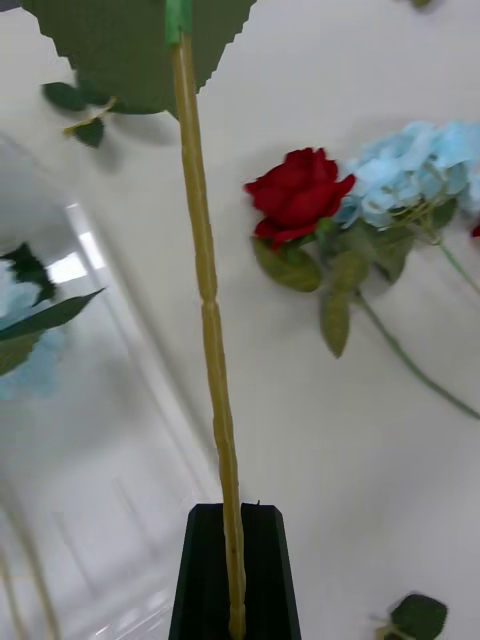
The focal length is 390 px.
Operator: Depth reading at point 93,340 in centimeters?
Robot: 32.2 centimetres
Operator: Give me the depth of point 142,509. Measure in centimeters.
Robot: 30.8 centimetres
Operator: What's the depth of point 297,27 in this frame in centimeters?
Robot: 41.4 centimetres
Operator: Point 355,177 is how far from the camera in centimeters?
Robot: 32.0 centimetres
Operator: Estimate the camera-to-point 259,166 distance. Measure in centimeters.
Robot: 38.2 centimetres
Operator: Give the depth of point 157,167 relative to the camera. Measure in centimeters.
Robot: 36.4 centimetres
